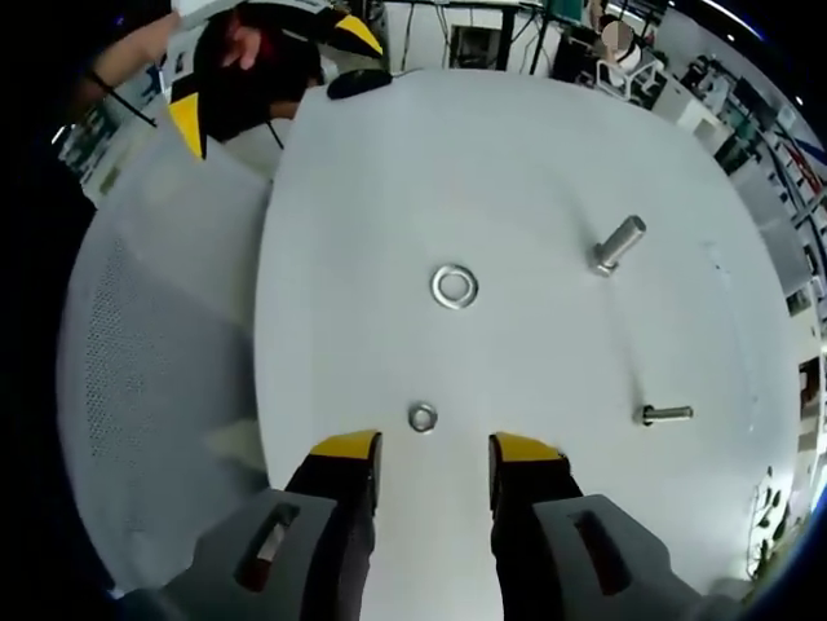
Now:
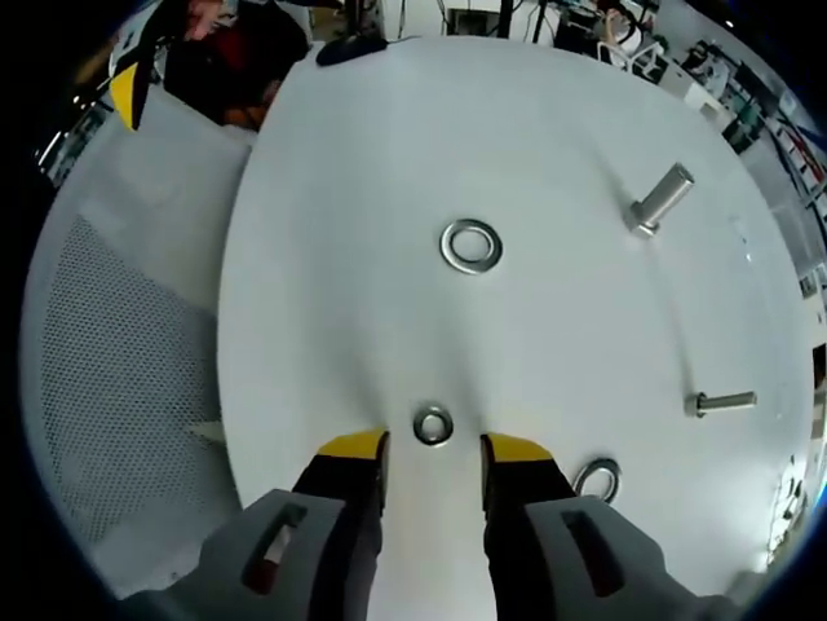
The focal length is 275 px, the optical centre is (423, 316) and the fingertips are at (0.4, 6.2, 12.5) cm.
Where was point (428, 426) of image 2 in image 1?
[419, 418]
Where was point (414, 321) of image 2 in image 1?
[410, 344]
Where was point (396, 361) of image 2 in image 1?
[396, 372]
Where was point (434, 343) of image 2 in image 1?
[425, 360]
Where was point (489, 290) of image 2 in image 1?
[467, 322]
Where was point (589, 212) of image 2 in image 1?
[554, 255]
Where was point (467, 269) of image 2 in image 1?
[450, 305]
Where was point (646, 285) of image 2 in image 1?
[600, 317]
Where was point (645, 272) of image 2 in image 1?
[600, 305]
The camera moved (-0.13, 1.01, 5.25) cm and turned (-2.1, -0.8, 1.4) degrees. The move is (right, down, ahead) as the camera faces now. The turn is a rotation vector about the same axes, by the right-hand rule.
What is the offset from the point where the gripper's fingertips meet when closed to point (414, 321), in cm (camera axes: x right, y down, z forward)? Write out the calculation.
Match in image 1: (410, 344)
Lens distortion: small
Without the rotation = (410, 344) rotated by (2.1, 0.8, -1.4) degrees = (414, 334)
Shift in y = 334 - 321 = 13 px
Pixels from centre = 334 - 316 = 18 px
Depth = (focal length × move down - pixels from centre × move ahead) / shift = (275 × 1.01 - 18 × 5.25) / 13 = (277.75 - 94.5) / 13 = 183.25 / 13 = 14.1 cm
Right of the camera = (x - centre x) × depth / focal length = (414 - 423) × 14.1 / 275 = -0.5 cm
Down from the camera = (y - centre y) × depth / focal length = (321 - 316) × 14.1 / 275 = 0.3 cm
Offset = (right, down, depth) - fingertips = (-0.5, 0.3, 14.1) - (0.4, 6.2, 12.5) = (-0.9, -5.9, 1.6) cm
Is that point where the fingertips would close? no
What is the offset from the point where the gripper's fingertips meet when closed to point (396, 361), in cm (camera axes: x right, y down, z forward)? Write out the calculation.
Match in image 1: (396, 372)
Lens distortion: small
Without the rotation = (396, 372) rotated by (2.1, 0.8, -1.4) degrees = (401, 362)
Shift in x = 401 - 396 = 5 px, too small to triangulate
Depth ≈ 13.1 cm
Right of the camera = (x - centre x) × depth / focal length = (396 - 423) × 13.1 / 275 = -1.3 cm
Down from the camera = (y - centre y) × depth / focal length = (361 - 316) × 13.1 / 275 = 2.1 cm
Offset = (right, down, depth) - fingertips = (-1.3, 2.1, 13.1) - (0.4, 6.2, 12.5) = (-1.7, -4.1, 0.6) cm
Is that point where the fingertips would close? no
